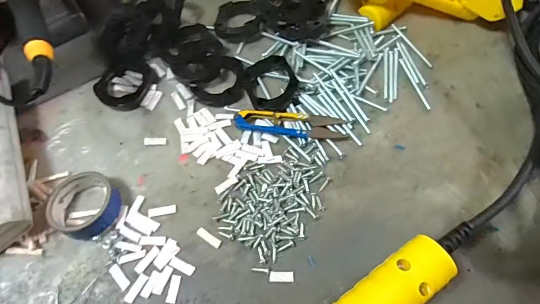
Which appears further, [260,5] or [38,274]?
[260,5]

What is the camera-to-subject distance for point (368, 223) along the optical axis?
0.269 m

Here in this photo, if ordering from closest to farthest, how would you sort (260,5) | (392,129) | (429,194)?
(429,194)
(392,129)
(260,5)

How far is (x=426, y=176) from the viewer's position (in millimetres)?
286

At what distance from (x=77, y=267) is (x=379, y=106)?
0.292 m

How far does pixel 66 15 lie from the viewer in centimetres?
36.9

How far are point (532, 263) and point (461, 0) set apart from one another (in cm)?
24.9

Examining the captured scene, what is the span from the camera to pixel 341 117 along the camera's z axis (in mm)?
311

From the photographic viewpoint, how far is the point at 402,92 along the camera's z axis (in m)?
0.324

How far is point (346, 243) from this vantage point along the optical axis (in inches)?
10.39

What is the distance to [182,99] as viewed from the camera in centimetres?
33.3

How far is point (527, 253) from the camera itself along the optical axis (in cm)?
25.3

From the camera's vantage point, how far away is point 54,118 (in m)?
0.332

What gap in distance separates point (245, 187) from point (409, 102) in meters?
0.174

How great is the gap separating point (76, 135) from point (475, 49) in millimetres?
404

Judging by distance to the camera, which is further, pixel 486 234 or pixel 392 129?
pixel 392 129

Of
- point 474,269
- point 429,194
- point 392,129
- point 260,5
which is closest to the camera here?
point 474,269

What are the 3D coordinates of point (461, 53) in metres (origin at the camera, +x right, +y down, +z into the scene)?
(0.195, -0.099, 0.342)

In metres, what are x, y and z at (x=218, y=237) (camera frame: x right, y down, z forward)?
(-0.041, 0.068, 0.269)

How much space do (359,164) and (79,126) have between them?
26.7 cm

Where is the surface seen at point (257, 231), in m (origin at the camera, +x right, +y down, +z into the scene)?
(-0.010, 0.063, 0.269)

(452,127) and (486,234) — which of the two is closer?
(486,234)

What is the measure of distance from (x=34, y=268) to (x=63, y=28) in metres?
0.253
